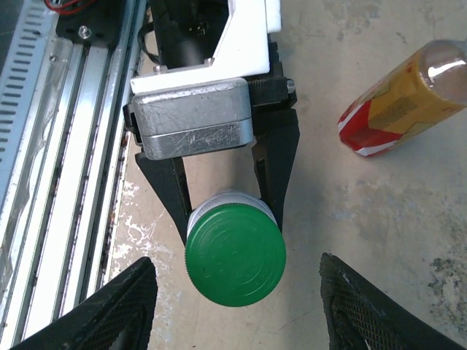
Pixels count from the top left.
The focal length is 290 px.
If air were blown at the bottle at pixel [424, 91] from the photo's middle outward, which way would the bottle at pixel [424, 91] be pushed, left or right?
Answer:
right
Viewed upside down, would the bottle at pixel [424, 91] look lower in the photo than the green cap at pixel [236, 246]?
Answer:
yes
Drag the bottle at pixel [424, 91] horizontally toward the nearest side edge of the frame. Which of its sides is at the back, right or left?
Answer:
left
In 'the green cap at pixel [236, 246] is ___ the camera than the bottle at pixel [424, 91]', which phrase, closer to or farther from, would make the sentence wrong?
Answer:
farther from
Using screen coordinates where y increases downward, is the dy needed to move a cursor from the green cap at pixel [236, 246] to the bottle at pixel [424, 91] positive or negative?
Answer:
negative
